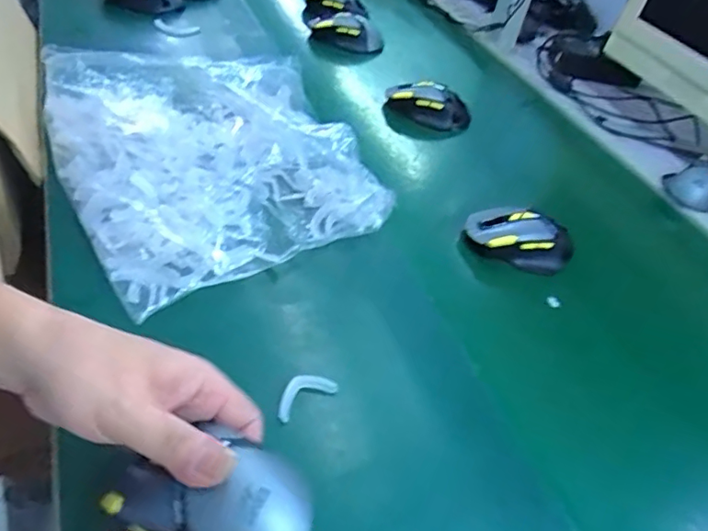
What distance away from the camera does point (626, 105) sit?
33.15 inches

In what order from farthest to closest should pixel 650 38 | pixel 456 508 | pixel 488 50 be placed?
1. pixel 488 50
2. pixel 650 38
3. pixel 456 508

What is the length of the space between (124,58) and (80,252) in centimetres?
24.7

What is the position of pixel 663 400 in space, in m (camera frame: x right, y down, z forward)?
(0.282, 0.123, 0.491)

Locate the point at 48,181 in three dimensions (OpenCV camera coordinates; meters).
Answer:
(-0.287, -0.079, 0.506)

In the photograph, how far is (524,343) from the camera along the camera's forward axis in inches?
19.57

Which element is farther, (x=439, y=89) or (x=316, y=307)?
(x=439, y=89)

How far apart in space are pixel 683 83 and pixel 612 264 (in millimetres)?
290

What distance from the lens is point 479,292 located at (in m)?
0.520

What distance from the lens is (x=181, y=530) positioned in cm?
24.7

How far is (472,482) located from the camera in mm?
416

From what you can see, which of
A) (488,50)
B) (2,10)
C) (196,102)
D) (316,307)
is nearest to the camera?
(316,307)

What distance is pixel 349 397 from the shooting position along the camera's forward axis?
1.440ft

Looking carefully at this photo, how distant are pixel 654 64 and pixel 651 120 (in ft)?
0.294

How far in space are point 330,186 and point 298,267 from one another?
11.4 cm

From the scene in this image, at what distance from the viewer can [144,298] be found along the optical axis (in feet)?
1.420

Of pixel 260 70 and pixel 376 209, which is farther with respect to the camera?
pixel 260 70

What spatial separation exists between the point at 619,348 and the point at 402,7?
0.826m

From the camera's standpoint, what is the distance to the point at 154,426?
250 mm

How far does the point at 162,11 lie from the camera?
82.2 centimetres

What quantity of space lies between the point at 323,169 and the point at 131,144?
0.187 m

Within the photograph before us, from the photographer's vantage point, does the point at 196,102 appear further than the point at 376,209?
Yes

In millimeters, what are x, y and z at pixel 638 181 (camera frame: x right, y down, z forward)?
(374, -110, 708)
